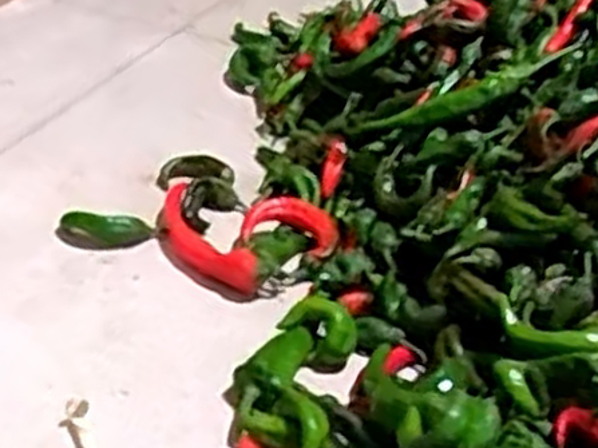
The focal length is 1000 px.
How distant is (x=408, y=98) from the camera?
2.680 ft

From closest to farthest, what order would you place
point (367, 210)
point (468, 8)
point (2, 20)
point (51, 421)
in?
point (51, 421)
point (367, 210)
point (468, 8)
point (2, 20)

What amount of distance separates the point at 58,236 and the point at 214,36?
45.8 cm

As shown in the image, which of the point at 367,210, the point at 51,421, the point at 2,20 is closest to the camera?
the point at 51,421

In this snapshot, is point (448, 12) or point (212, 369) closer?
point (212, 369)

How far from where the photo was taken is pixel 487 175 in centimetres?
72.3

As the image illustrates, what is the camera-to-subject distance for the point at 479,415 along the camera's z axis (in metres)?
0.51

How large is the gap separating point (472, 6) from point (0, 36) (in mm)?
524

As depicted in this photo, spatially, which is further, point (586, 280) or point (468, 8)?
point (468, 8)

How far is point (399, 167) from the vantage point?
0.77 m

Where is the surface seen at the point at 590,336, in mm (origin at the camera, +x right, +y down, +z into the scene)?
(172, 66, 586)

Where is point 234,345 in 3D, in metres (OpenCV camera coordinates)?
(-0.043, 0.081, 0.668)

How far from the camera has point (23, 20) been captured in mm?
1120

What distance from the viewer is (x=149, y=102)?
3.138 feet

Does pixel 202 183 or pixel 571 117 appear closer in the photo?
pixel 571 117

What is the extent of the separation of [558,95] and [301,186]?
21.2cm

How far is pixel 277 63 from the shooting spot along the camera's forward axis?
1.02 meters

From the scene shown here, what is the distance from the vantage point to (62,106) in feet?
3.14

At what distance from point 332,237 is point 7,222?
251 mm

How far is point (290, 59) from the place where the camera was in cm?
101.8

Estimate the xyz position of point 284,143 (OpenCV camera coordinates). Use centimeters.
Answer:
(-1.3, -7.4, 91.7)

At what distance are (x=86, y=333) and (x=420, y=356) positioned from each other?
0.23 metres

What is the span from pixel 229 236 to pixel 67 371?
187 mm
